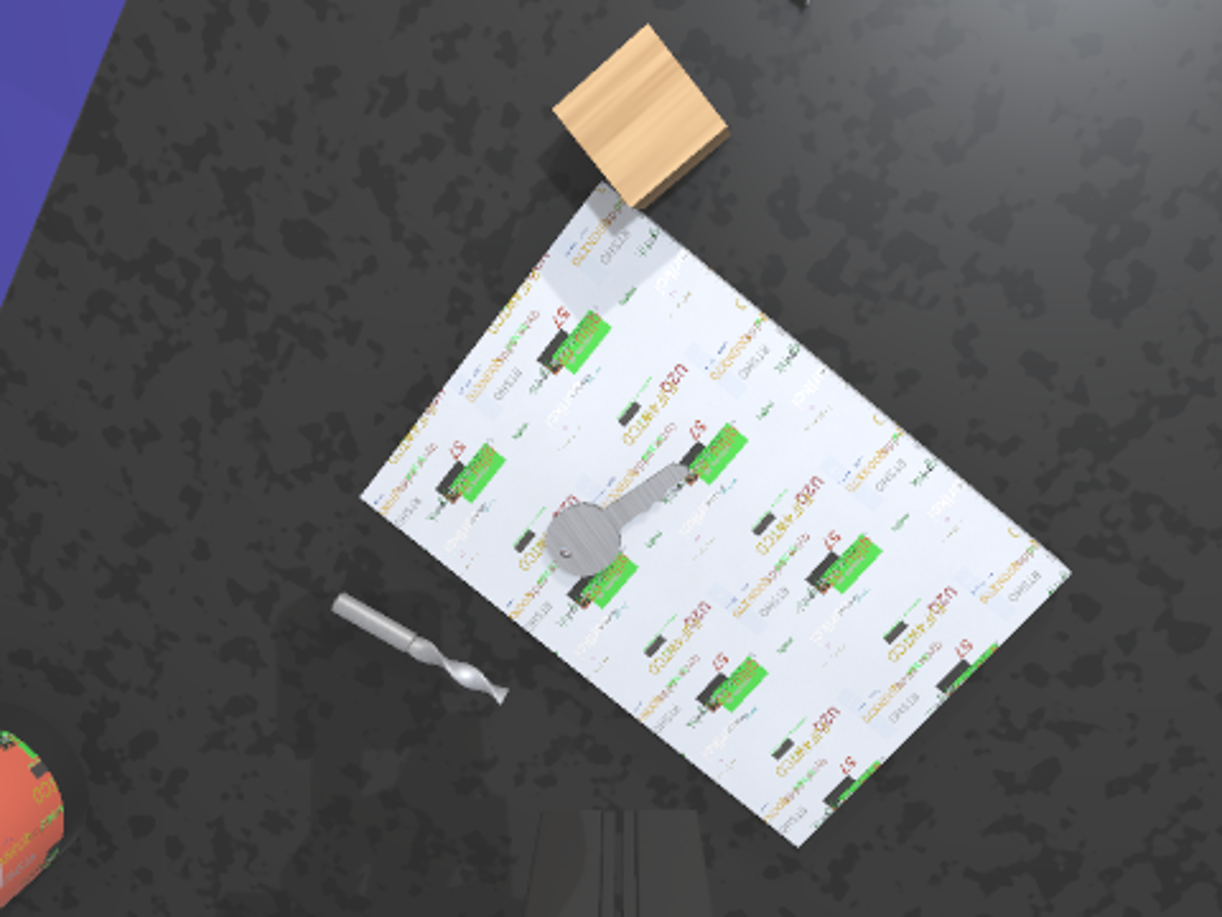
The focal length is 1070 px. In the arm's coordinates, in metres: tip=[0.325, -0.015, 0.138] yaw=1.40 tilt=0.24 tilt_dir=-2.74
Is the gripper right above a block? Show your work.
Block: pixel (642, 120)
Spot straight below the gripper: (716, 440)
Gap right in the picture ≈ -0.022 m
Gap up in the picture ≈ 0.095 m
Picture right, in the arm's axes = (cos(yaw), sin(yaw)) = (cos(1.40), sin(1.40)) = (0.170, 0.985)
Picture up, in the arm's axes = (-sin(yaw), cos(yaw)) = (-0.985, 0.170)
Move = gap right × picture right + gap up × picture up = -0.022 × (0.170, 0.985) + 0.095 × (-0.985, 0.170) = (-0.097, -0.006) m
Target = tip + move = (0.325, -0.015) + (-0.097, -0.006) = (0.228, -0.021) m
Distance to move = √((-0.097)² + (-0.006)²) = 0.097 m
Lined up (within 0.02 m)? 0.097 ≥ 0.02, so no
